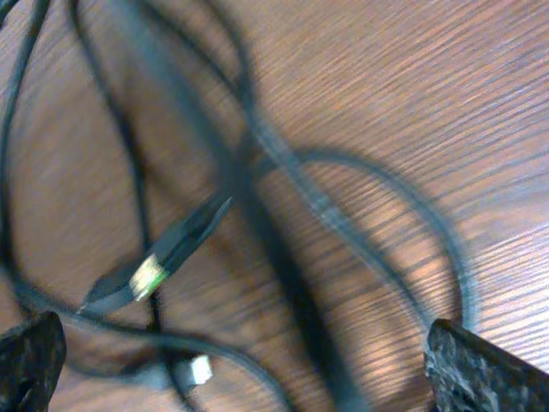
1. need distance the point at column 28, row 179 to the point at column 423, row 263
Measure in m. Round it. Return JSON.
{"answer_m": 0.21}
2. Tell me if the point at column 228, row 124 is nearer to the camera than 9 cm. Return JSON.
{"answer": false}
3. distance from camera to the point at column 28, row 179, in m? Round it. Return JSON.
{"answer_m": 0.20}
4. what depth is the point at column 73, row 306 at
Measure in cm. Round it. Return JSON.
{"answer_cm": 19}
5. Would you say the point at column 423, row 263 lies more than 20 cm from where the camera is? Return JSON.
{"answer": false}
